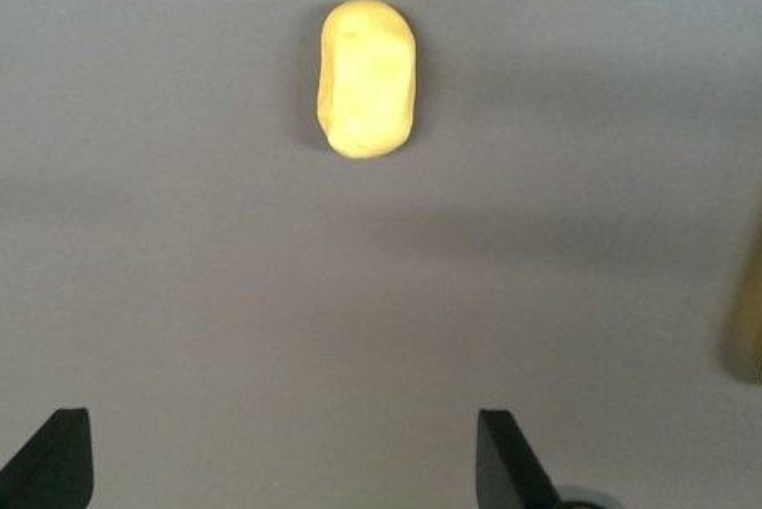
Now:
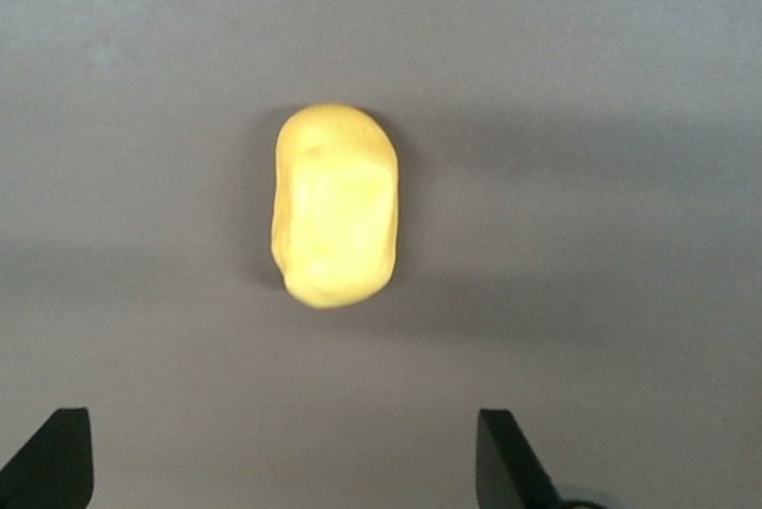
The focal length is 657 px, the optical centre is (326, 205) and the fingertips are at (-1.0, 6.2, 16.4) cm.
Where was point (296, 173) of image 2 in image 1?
[337, 51]
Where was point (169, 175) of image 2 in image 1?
[237, 58]
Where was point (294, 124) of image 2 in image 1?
[336, 14]
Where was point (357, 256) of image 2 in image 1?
[383, 116]
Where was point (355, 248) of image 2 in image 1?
[382, 109]
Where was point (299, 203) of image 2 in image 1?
[339, 74]
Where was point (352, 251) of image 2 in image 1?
[379, 111]
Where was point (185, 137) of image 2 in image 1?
[250, 28]
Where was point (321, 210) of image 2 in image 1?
[357, 79]
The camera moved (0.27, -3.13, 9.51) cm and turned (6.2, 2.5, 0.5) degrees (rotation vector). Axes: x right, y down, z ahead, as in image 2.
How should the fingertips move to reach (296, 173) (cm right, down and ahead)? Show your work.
In image 1: (337, 51)
Lens distortion: small
With the camera's turn undone = (337, 51) rotated by (-6.2, -2.5, -0.5) degrees = (307, 124)
Parallax in y = 124 - 173 = -49 px
Pixels from centre = 124 - 205 = -81 px
Depth = (focal length × move down - pixels from centre × move ahead) / parallax = (657 × (-3.13) - (-81) × 9.51) / (-49) = (-2056.41 - (-770.31)) / (-49) = -1286.1 / (-49) = 26.2 cm
Right of the camera = (x - centre x) × depth / focal length = (296 - 326) × 26.2 / 657 = -1.2 cm
Down from the camera = (y - centre y) × depth / focal length = (173 - 205) × 26.2 / 657 = -1.3 cm
From the fingertips = (right, down, depth) - fingertips = (-1.2, -1.3, 26.2) - (-1.0, 6.2, 16.4) = (-0.2, -7.5, 9.8) cm
Between the fingers? no
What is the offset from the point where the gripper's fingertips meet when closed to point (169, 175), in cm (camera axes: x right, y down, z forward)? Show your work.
In image 1: (237, 58)
Lens distortion: small
With the camera's turn undone = (237, 58) rotated by (-6.2, -2.5, -0.5) degrees = (209, 131)
Parallax in y = 131 - 175 = -44 px
Pixels from centre = 131 - 205 = -74 px
Depth = (focal length × move down - pixels from centre × move ahead) / parallax = (657 × (-3.13) - (-74) × 9.51) / (-44) = (-2056.41 - (-703.74)) / (-44) = -1352.67 / (-44) = 30.7 cm
Right of the camera = (x - centre x) × depth / focal length = (169 - 326) × 30.7 / 657 = -7.3 cm
Down from the camera = (y - centre y) × depth / focal length = (175 - 205) × 30.7 / 657 = -1.4 cm
From the fingertips = (right, down, depth) - fingertips = (-7.3, -1.4, 30.7) - (-1.0, 6.2, 16.4) = (-6.3, -7.6, 14.3) cm
Between the fingers? no
